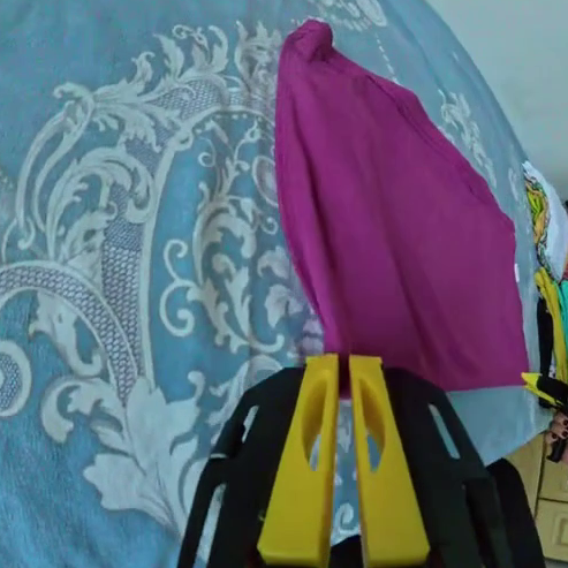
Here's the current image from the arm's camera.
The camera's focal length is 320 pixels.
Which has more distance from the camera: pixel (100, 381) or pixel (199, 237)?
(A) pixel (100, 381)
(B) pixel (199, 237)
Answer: (B)
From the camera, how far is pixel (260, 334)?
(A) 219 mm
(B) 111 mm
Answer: (A)
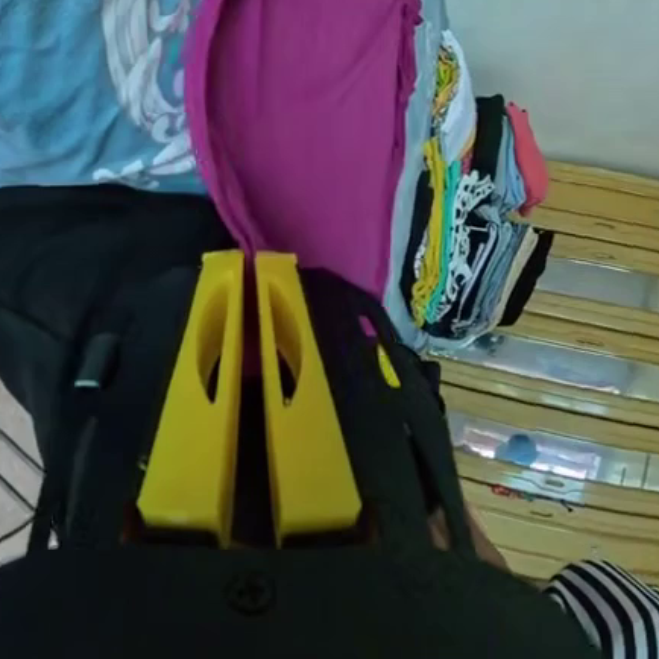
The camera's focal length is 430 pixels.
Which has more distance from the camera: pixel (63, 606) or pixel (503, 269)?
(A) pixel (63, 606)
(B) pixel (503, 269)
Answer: (B)
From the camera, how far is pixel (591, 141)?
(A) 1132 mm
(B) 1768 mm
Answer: (B)
